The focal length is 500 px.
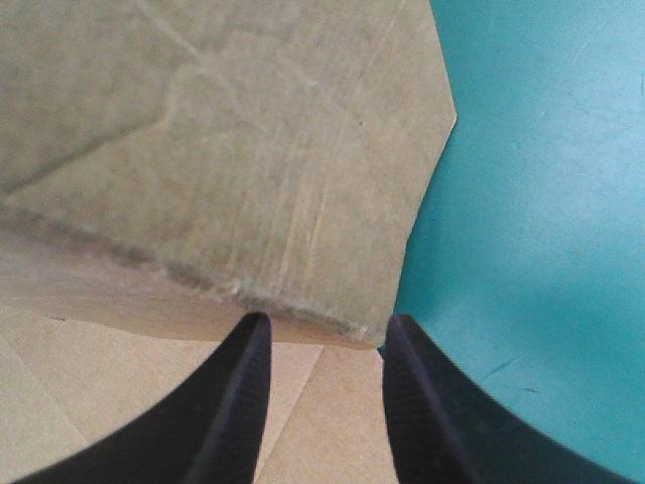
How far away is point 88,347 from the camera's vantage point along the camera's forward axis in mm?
339

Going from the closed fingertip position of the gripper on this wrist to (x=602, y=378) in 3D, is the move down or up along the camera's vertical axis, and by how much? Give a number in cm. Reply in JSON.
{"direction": "down", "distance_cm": 2.7}

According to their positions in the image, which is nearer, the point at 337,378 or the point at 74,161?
the point at 74,161

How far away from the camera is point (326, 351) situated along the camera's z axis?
24.2 centimetres

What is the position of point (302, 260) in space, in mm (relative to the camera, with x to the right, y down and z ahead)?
(-5, 11, 125)

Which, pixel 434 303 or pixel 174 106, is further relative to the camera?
pixel 434 303

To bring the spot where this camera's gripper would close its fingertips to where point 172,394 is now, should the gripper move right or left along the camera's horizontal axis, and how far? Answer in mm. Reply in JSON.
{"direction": "left", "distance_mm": 26}

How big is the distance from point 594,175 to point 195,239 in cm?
16.0

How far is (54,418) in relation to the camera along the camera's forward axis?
0.357m

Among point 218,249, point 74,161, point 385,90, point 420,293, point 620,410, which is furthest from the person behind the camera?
point 420,293

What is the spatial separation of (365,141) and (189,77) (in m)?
0.071

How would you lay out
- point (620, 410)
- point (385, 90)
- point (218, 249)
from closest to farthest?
point (218, 249) < point (385, 90) < point (620, 410)

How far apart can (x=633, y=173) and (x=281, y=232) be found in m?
0.141

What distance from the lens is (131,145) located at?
7.8 cm

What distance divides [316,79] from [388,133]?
49 millimetres

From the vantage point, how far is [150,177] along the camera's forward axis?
0.082m

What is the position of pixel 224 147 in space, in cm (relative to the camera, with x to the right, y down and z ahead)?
(-1.8, -1.3, 9.5)

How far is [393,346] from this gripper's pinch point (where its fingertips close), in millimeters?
22

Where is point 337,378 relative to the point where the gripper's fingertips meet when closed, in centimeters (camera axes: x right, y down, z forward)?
(0.6, 4.4, 11.6)

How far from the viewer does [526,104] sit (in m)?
0.201

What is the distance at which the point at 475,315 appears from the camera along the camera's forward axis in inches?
8.18

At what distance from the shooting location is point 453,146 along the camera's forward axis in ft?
0.707

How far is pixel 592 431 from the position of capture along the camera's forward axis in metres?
0.185

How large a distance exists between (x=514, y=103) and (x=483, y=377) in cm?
11.3

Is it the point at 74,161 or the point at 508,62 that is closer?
the point at 74,161

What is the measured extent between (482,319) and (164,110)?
0.542 ft

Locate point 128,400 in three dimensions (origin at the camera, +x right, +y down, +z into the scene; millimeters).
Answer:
(-121, 114, 315)
